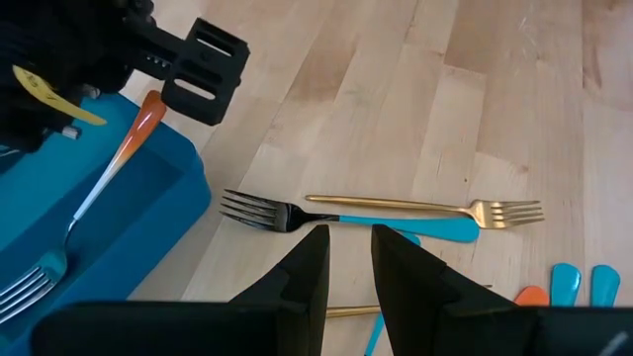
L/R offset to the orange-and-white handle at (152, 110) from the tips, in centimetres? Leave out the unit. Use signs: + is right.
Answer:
-12.8
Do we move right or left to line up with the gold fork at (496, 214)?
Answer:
right
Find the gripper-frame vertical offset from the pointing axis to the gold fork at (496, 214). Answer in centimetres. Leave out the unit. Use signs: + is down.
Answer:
6.0
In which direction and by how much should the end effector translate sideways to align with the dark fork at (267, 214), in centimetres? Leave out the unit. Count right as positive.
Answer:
-5.3
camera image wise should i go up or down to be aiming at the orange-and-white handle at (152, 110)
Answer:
up
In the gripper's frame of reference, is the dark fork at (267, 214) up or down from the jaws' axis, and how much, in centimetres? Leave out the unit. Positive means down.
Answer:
5.8
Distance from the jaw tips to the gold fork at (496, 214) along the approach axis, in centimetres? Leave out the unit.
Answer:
14.1
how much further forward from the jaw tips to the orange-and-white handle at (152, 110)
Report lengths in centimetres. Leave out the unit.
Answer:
13.1
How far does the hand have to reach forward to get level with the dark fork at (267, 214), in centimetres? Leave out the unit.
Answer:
13.9
